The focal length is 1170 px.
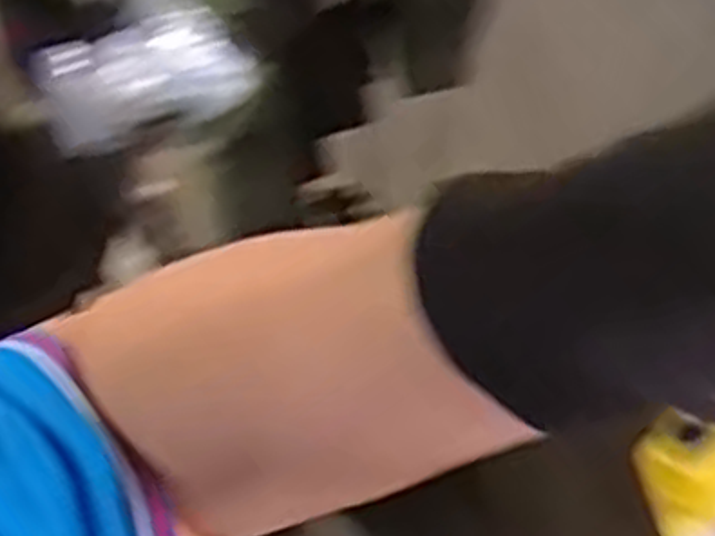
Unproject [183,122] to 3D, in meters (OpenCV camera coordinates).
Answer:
(-0.128, -0.107, 0.885)

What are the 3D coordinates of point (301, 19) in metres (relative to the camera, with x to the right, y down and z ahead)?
(-0.048, -0.218, 1.044)

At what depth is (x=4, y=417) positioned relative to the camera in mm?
310

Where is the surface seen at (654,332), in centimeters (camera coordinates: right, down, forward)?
(4.9, 1.1, 18.8)

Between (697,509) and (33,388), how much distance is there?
6.96 inches

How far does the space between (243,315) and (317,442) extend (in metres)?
0.038

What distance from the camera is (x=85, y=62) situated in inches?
33.63

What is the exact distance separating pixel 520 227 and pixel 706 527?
89mm

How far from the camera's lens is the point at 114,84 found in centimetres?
87.4

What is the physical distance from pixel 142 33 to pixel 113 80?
4.9 centimetres

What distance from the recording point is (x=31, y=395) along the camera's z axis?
0.318 metres

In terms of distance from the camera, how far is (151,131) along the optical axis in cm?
87.4

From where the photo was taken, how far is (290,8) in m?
1.012

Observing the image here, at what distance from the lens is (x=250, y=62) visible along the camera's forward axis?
3.048 ft

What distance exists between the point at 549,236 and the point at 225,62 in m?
0.724

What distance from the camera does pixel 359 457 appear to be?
0.285 meters

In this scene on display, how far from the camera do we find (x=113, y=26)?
0.833m

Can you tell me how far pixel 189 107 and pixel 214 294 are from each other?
58.9cm
